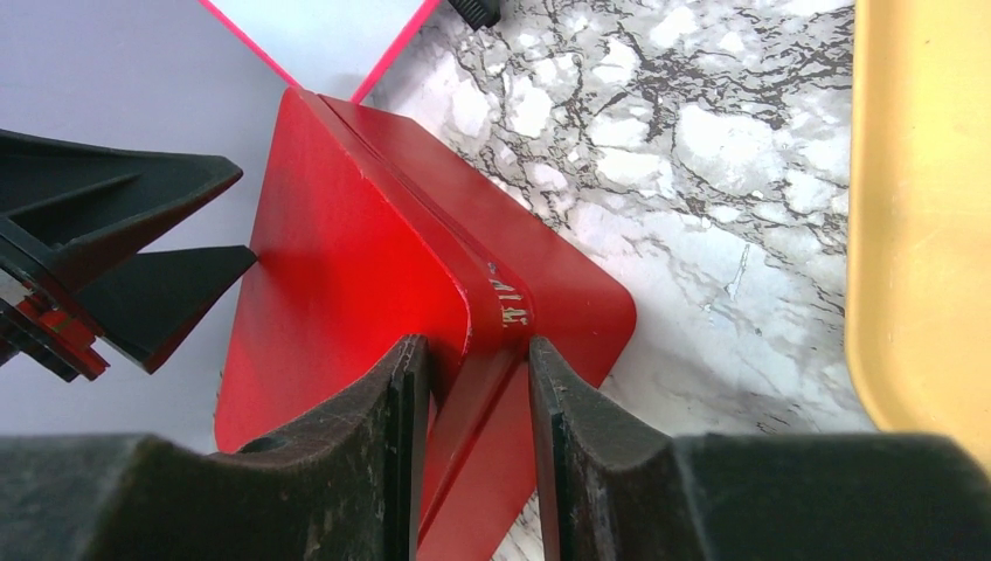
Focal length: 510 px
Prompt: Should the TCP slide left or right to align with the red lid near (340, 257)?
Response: Left.

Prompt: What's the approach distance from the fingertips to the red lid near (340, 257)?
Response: Approx. 4.9 centimetres.

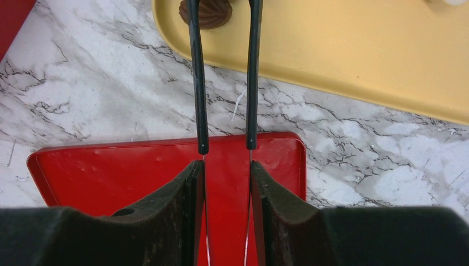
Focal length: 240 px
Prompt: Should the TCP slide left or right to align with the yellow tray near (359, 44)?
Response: Right.

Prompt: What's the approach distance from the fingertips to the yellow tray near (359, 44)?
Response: Approx. 8.6 centimetres.

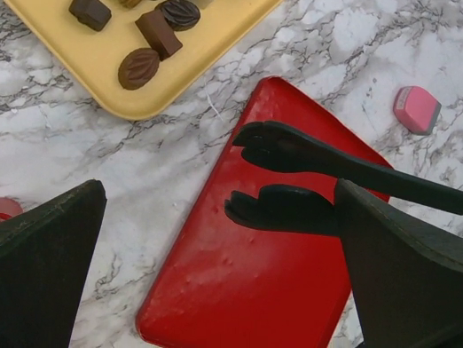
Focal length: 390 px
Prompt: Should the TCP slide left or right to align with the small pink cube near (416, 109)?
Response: Right.

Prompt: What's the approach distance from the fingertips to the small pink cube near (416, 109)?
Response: Approx. 21.9 centimetres.

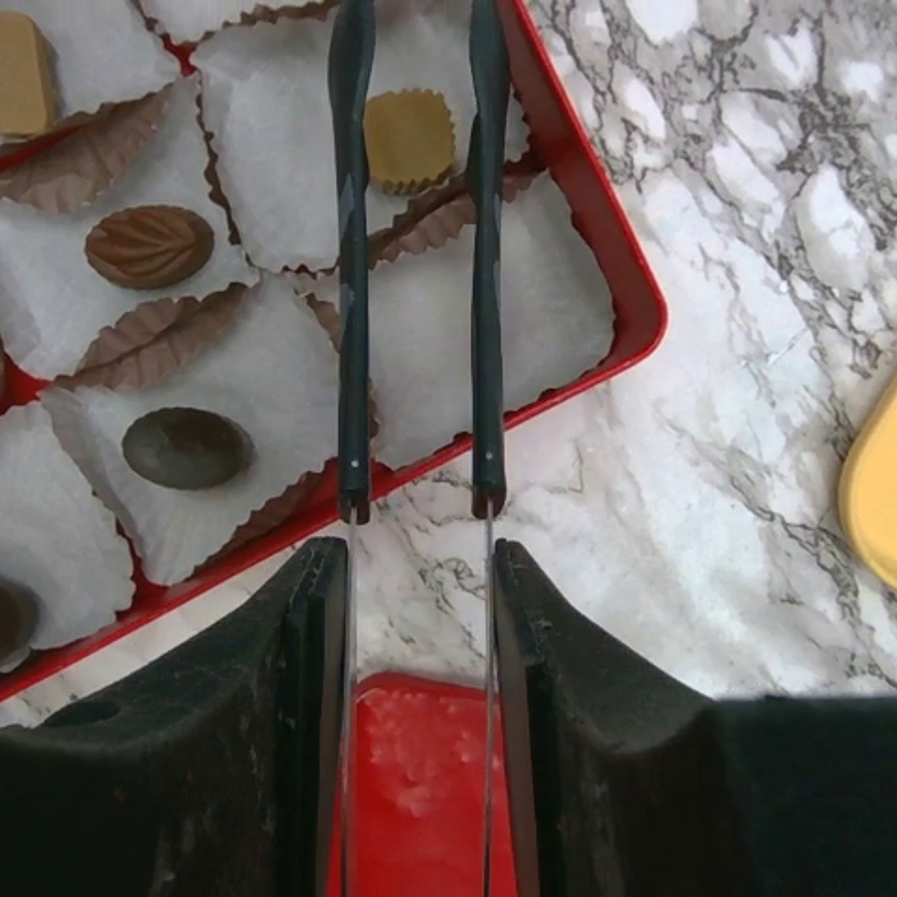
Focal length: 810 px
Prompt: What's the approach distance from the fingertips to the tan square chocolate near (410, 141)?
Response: Approx. 13.3 centimetres.

